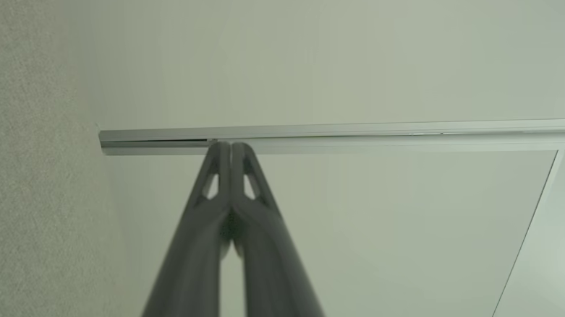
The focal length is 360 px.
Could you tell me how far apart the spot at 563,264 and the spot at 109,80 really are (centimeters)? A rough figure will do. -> Looks like 125 centimeters.
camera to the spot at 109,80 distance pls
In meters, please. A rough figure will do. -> Depth: 0.65 meters.
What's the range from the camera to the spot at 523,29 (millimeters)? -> 701 millimeters, roughly.
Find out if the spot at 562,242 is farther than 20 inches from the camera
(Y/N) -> Y.
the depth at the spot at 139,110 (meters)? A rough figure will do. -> 0.69 meters.
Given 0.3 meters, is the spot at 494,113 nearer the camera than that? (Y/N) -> N.
